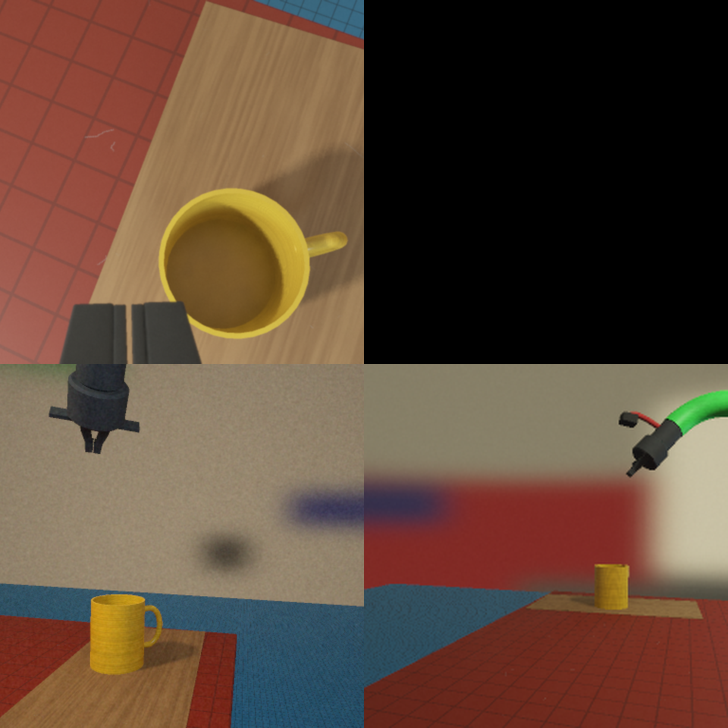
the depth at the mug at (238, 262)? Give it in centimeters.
46.5
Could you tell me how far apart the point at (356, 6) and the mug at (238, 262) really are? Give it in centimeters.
107.9
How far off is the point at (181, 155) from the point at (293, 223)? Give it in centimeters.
14.6
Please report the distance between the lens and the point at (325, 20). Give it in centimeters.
137.4
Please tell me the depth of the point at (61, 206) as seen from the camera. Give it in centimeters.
47.8
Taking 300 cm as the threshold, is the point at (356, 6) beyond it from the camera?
no
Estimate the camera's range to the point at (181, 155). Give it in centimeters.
48.7
